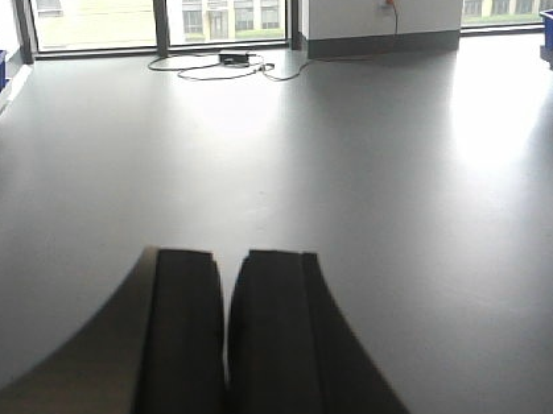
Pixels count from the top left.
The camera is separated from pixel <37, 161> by 2.38 m.
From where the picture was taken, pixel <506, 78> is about 3.17 m away.
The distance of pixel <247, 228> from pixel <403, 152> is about 0.78 m.
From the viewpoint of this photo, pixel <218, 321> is 0.10 m away.
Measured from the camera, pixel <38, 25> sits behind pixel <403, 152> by 1.21 m.
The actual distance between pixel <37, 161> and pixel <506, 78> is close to 2.18 m.
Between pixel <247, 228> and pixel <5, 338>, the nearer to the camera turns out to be pixel <5, 338>.
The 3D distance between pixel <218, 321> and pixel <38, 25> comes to 3.94 m.
